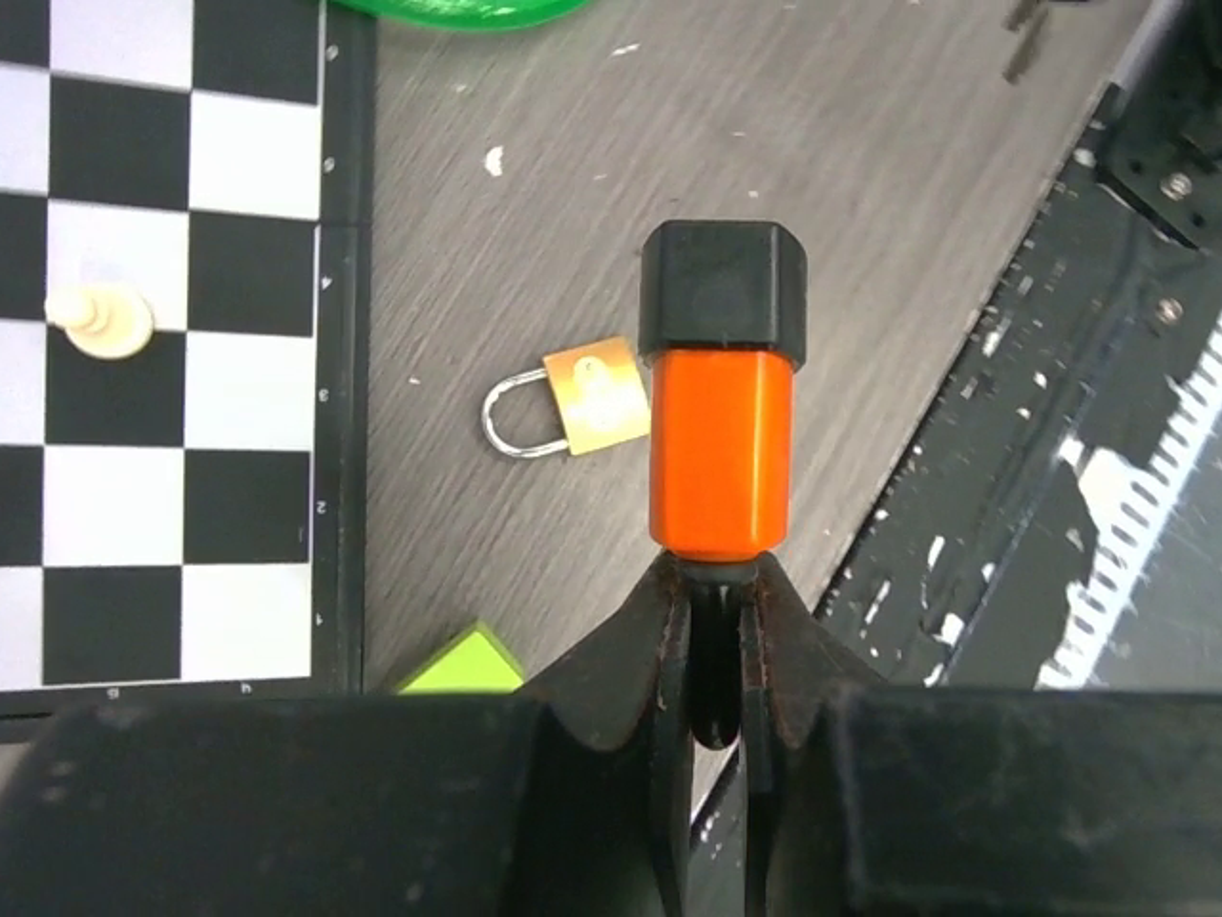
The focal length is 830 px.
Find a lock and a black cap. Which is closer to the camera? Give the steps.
Lock: at (594, 383), depth ~ 29.2 cm
Black cap: at (724, 266), depth ~ 10.0 cm
Comparison: 10.0 < 29.2
Closer: black cap
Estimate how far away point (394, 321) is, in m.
0.283
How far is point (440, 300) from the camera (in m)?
0.287
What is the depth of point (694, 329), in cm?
9.9
